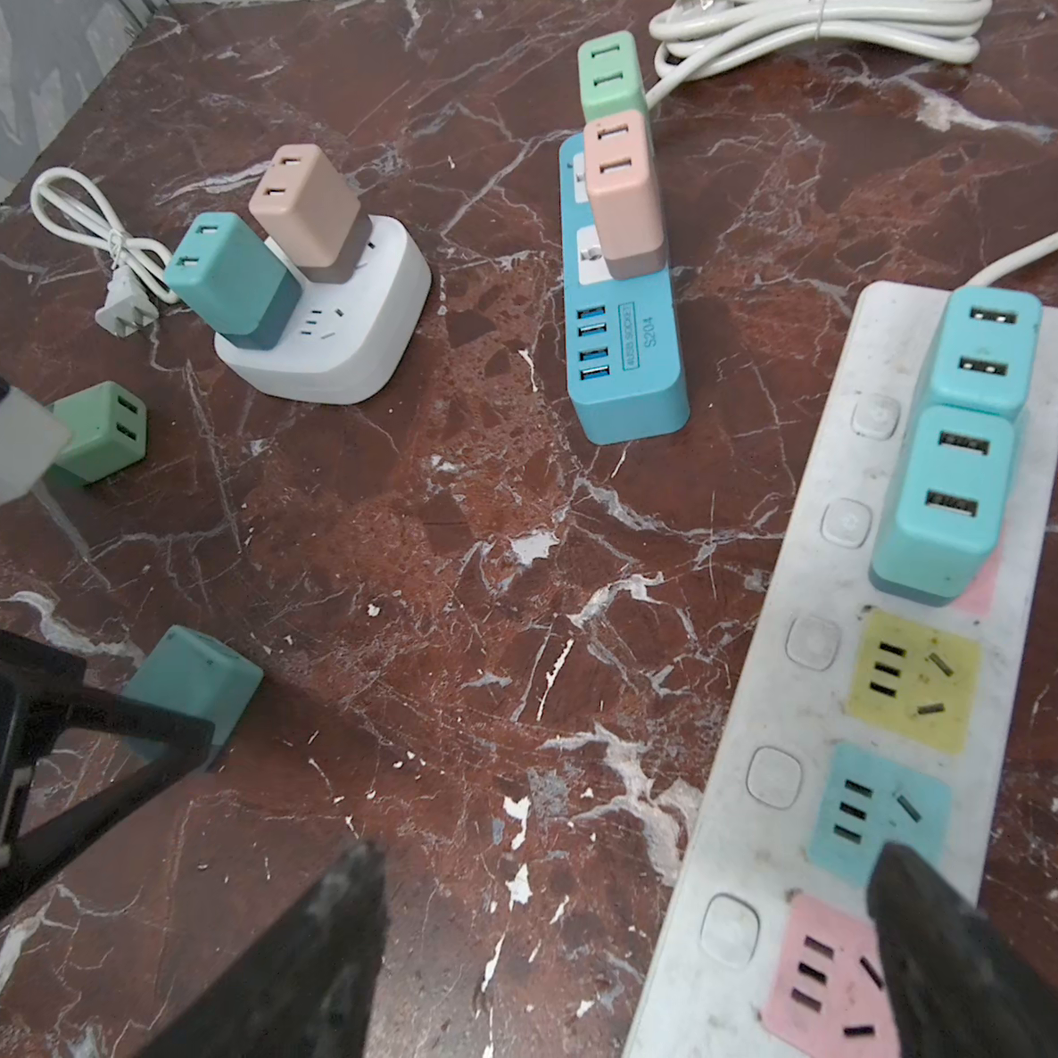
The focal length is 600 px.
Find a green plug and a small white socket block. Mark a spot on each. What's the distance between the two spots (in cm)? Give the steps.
Green plug: at (97, 432), depth ~ 32.2 cm
Small white socket block: at (343, 350), depth ~ 29.8 cm
Difference in the image plane ~ 14.5 cm
Depth difference = 32.2 - 29.8 = 2.4 cm
Straight-line distance = sqrt(difference in the image plane**2 + depth difference**2) = sqrt(14.5**2 + 2.4**2) = 14.7 cm
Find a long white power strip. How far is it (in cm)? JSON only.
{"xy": [782, 711], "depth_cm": 19.5}
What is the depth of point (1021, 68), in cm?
31.3
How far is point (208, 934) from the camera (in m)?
0.24
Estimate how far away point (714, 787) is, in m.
0.19
